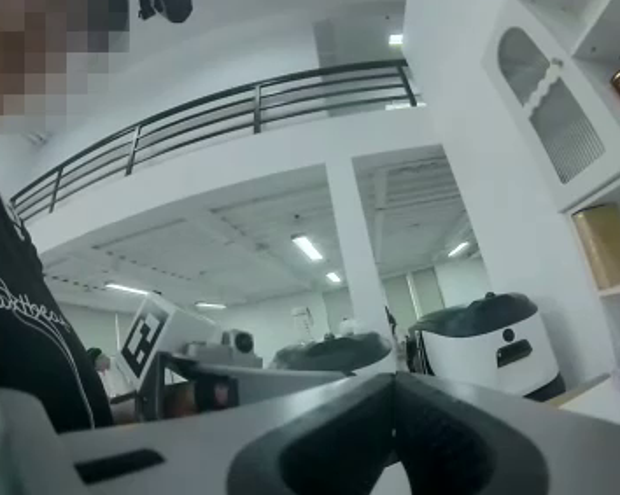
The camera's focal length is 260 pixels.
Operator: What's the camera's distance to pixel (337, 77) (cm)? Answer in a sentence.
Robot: In camera coordinates, pixel (337, 77) has a depth of 266 cm.
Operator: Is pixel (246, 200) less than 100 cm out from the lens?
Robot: No
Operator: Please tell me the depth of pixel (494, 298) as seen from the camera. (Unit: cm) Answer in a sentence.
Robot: The camera sees pixel (494, 298) at a depth of 86 cm.
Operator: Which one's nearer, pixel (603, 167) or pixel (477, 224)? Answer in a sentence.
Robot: Between pixel (603, 167) and pixel (477, 224), the lens is nearest to pixel (603, 167).
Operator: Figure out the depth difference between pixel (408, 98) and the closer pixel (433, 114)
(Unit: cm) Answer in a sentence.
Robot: The extra depth of pixel (408, 98) over pixel (433, 114) is 35 cm.
